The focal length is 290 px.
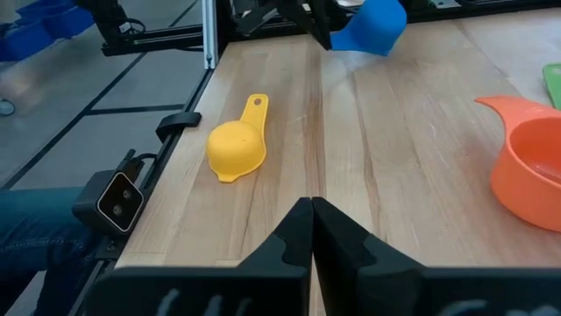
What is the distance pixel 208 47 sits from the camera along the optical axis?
1.618ft

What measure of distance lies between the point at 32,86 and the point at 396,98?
11.010 ft

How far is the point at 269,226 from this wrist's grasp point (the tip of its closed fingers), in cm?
14.6

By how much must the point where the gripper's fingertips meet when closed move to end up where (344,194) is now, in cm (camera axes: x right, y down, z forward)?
(4.7, 1.4, 15.2)

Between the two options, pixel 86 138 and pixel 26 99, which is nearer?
pixel 86 138

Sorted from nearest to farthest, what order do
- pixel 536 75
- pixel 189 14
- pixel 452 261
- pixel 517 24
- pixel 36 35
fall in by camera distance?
1. pixel 452 261
2. pixel 536 75
3. pixel 517 24
4. pixel 36 35
5. pixel 189 14

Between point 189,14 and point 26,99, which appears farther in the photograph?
point 189,14

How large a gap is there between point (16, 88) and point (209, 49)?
120.13 inches

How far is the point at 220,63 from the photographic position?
0.500m

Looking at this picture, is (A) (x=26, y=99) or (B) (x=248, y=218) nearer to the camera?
(B) (x=248, y=218)

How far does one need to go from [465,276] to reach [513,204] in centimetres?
23.3

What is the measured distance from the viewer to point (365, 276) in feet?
0.178

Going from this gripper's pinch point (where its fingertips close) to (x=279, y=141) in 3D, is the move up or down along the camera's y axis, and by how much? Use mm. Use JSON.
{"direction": "up", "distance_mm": 39}

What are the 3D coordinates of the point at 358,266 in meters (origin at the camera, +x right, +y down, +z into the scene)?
(0.016, 0.022, 0.058)

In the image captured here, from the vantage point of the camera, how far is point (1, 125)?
2.134 metres

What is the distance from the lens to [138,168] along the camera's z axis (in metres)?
0.291

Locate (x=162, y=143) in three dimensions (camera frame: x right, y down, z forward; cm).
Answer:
(-16.0, -2.1, 38.1)

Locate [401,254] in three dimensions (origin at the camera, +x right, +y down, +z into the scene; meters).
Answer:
(0.027, 0.022, 0.064)

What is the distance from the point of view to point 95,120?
78.21 inches

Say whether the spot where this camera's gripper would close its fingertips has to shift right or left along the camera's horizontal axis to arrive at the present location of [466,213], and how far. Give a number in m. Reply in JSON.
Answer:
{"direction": "right", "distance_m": 0.141}

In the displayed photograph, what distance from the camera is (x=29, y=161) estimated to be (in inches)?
68.61

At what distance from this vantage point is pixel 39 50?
2.584 meters

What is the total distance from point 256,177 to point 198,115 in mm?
145

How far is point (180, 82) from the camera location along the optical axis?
222.0cm

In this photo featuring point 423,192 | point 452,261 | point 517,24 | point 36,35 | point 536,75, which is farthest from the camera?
point 36,35

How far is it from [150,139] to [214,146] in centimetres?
161.9

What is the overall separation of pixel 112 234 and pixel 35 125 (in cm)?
247.7
